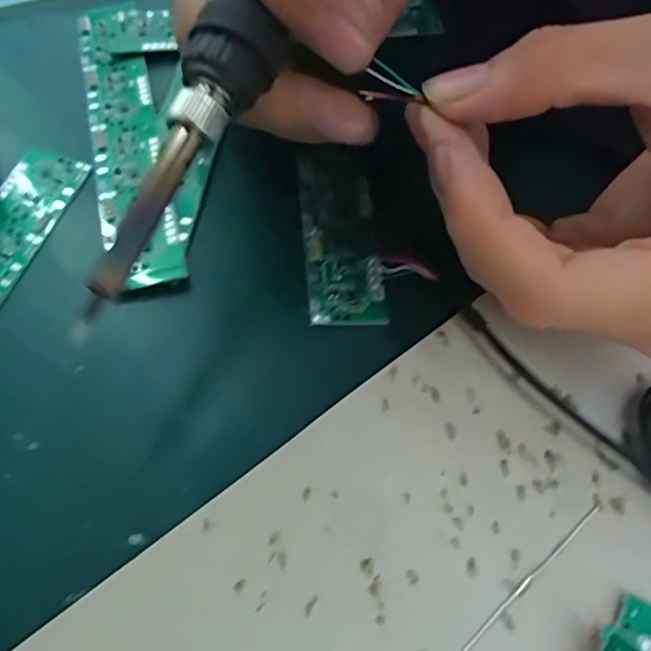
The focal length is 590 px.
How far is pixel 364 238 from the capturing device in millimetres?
208

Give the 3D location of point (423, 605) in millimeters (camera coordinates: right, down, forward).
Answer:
(25, 72, 157)

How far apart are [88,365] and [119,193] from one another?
0.064 metres

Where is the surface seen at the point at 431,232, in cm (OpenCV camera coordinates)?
(3.7, -3.3, 20.9)

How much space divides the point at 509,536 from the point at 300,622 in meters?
0.061

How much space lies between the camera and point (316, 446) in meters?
0.170

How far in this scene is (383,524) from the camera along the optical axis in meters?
0.164

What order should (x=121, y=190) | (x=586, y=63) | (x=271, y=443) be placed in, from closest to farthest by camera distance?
(x=586, y=63)
(x=271, y=443)
(x=121, y=190)

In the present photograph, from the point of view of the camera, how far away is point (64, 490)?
16.0cm

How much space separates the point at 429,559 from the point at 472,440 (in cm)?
3.7

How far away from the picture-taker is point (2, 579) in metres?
0.147

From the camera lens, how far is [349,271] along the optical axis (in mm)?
201

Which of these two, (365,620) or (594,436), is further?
(594,436)

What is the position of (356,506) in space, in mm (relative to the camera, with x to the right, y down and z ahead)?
(8, 50, 165)

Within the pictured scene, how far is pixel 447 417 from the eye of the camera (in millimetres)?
181

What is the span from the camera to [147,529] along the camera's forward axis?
15.7 centimetres

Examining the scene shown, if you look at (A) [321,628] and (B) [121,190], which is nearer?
(A) [321,628]

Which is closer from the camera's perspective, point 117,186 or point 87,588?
point 87,588

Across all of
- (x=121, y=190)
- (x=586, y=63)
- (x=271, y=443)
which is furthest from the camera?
(x=121, y=190)

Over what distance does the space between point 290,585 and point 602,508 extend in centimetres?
9.1

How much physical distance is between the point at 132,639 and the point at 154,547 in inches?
0.84

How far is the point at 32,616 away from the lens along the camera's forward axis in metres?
0.143
